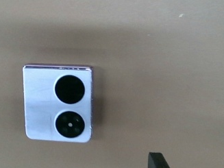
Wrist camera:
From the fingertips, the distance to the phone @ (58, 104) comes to 4.8 in.
